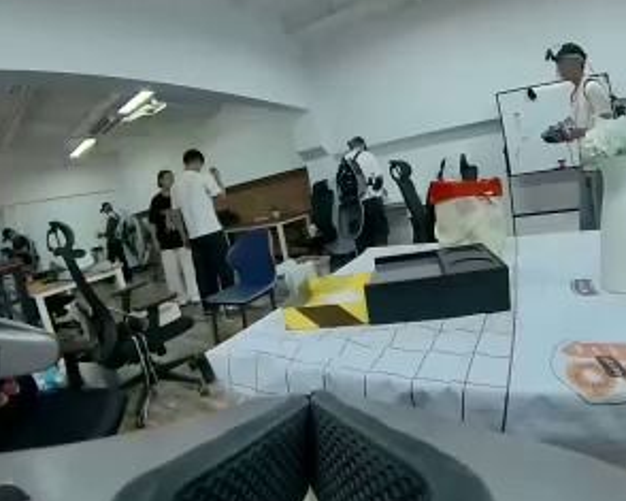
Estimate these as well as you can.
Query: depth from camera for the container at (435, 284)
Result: Estimated at 0.536 metres.
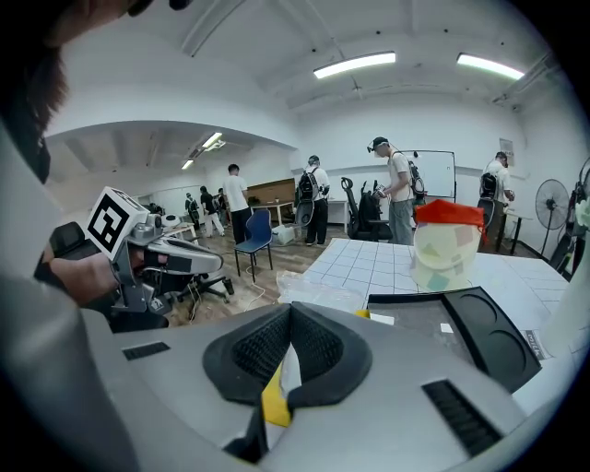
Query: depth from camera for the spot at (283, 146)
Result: Estimated at 3.070 metres.
